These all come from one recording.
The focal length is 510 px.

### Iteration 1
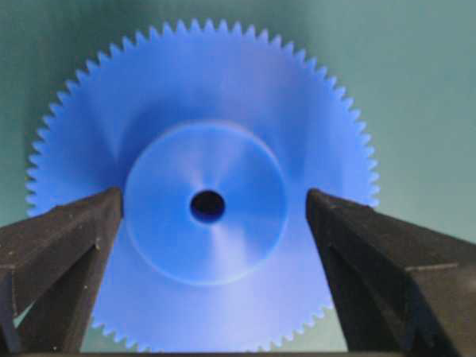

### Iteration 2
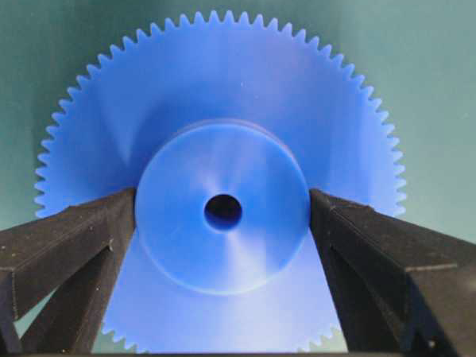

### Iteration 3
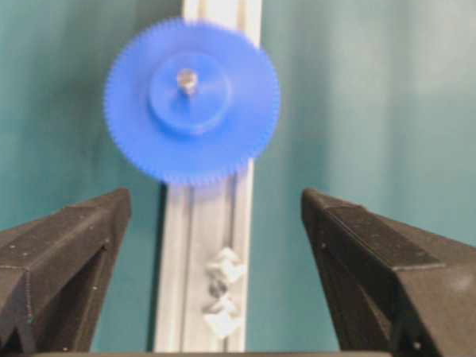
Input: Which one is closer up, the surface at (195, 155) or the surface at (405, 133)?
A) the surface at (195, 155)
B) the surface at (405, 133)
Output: A
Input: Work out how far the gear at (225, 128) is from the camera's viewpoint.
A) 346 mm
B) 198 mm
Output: A
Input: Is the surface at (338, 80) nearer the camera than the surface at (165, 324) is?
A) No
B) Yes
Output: A
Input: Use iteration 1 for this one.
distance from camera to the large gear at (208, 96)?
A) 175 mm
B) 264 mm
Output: A
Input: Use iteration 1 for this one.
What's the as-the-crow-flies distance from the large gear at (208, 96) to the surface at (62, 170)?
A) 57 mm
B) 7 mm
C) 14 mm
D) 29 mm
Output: A
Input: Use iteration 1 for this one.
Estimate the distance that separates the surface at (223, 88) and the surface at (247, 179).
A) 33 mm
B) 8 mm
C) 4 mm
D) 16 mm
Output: A
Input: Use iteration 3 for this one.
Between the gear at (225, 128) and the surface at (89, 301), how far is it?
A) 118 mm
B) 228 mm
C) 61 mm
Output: B
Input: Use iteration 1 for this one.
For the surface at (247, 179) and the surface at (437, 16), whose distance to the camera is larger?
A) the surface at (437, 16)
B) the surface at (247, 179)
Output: A
